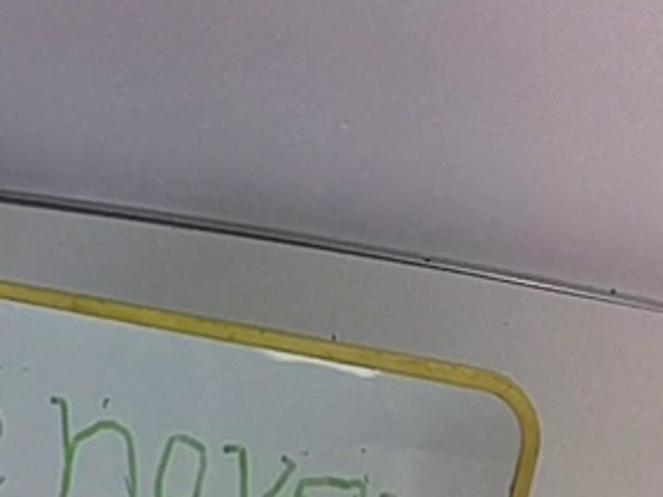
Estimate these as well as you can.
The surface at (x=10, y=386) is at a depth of 0.26 meters.
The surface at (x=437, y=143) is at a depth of 0.61 meters.
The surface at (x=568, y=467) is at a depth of 0.45 meters.
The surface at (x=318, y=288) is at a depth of 0.60 meters.
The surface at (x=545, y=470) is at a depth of 0.45 meters.
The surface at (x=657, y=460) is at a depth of 0.46 meters.
